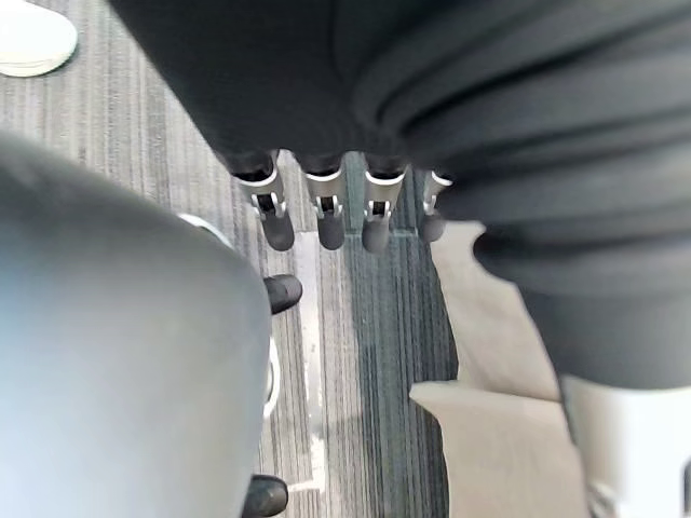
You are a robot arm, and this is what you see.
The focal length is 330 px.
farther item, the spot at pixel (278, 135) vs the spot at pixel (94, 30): The spot at pixel (94, 30).
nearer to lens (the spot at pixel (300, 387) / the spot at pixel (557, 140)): The spot at pixel (557, 140).
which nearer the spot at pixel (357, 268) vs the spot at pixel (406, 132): The spot at pixel (406, 132).
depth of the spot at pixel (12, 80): 531mm.
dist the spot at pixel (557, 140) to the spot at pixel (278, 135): 64mm.
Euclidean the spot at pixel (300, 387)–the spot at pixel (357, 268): 237mm.
